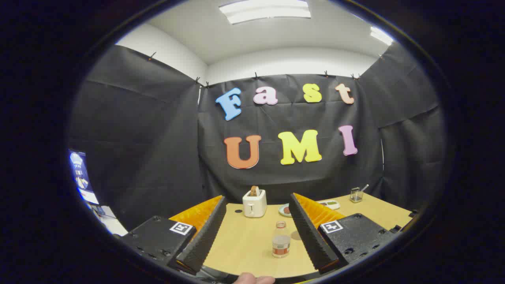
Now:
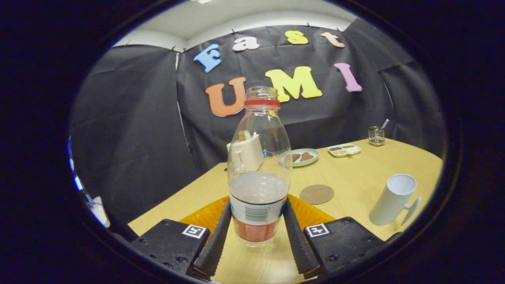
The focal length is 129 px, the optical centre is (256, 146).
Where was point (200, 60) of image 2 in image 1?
[222, 104]
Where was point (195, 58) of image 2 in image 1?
[217, 100]
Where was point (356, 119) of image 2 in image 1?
[346, 178]
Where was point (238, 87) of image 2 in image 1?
[253, 144]
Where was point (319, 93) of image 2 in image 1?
[319, 157]
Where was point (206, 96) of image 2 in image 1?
[224, 146]
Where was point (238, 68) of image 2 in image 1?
[255, 124]
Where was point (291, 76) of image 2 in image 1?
[299, 140]
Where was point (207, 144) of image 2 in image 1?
[218, 186]
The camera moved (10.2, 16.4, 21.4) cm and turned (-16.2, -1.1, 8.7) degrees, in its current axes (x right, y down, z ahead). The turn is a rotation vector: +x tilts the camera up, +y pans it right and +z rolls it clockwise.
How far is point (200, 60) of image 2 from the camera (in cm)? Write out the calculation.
In image 1: (222, 104)
Lens distortion: too large to triangulate
Estimated depth: about 87.4 cm
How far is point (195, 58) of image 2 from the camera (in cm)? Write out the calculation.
In image 1: (217, 100)
Lens distortion: too large to triangulate
Estimated depth: about 87.7 cm
